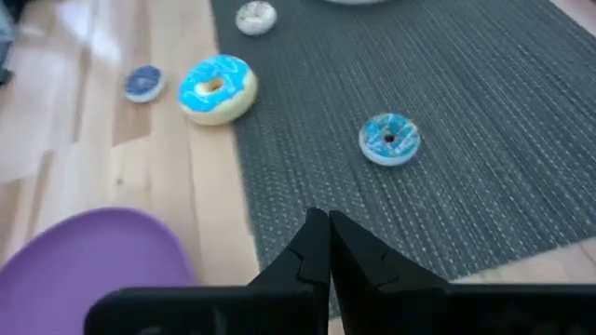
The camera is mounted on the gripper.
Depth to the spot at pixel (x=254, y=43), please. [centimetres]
36.7cm
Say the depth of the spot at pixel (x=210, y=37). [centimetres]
39.0cm
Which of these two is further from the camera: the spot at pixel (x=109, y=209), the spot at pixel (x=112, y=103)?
The spot at pixel (x=112, y=103)
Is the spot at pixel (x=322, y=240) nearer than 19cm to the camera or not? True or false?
True
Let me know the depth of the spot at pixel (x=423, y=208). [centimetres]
23.2cm
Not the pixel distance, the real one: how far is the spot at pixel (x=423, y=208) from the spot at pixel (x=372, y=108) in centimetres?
10.7cm
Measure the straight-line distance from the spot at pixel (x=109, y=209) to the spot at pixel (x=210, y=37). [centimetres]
24.9cm
